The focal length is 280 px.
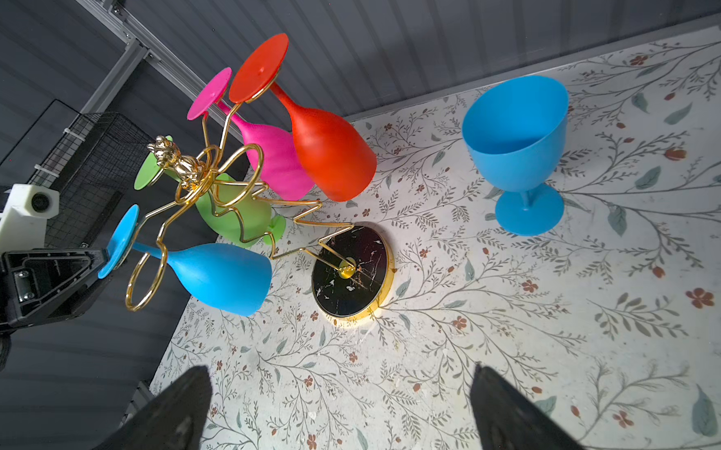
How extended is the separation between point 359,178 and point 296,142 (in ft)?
0.273

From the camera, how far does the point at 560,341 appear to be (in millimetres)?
305

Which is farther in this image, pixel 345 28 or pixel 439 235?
pixel 345 28

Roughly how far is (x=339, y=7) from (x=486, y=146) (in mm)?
383

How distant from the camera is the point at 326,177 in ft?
1.040

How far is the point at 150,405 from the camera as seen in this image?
0.218 feet

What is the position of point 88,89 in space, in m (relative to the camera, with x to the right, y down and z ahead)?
(-0.624, -0.291, 0.583)

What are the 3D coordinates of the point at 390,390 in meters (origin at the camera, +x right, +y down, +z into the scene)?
(0.038, 0.205, 0.367)

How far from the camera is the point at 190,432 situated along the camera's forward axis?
0.246ft

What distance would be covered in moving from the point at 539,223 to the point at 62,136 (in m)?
0.889

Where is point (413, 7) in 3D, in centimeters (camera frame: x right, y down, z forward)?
(8.6, -33.9, 46.4)

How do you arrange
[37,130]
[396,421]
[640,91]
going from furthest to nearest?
[37,130] > [640,91] > [396,421]

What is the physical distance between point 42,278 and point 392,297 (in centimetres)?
40.7

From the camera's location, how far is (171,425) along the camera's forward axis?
6.6 cm

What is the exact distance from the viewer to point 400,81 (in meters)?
0.596

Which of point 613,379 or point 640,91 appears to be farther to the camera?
point 640,91

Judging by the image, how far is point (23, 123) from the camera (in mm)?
505

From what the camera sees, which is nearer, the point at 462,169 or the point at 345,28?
the point at 462,169

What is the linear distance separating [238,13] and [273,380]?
67.5 cm

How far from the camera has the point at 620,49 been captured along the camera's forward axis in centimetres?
41.1

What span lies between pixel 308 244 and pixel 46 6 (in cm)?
72.2

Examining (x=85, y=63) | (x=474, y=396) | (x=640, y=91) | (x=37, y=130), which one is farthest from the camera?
(x=85, y=63)

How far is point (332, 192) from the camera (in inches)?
13.25
